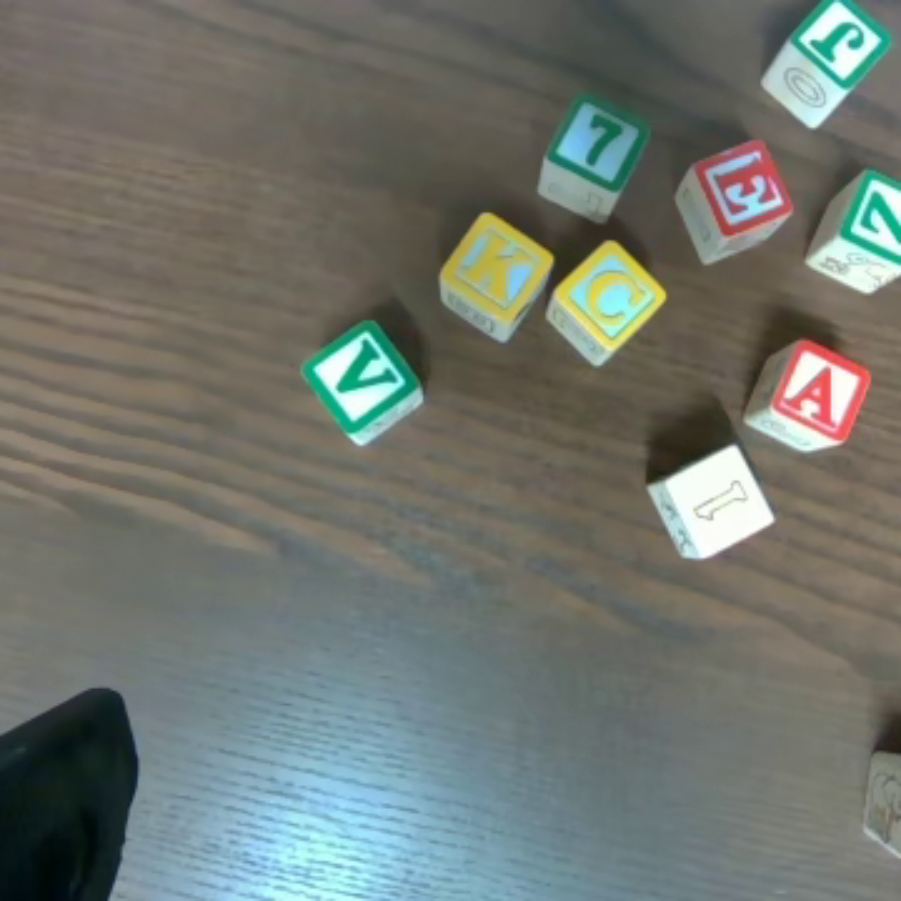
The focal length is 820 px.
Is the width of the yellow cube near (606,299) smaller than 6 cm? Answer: Yes
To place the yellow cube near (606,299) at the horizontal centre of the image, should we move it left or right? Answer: Left
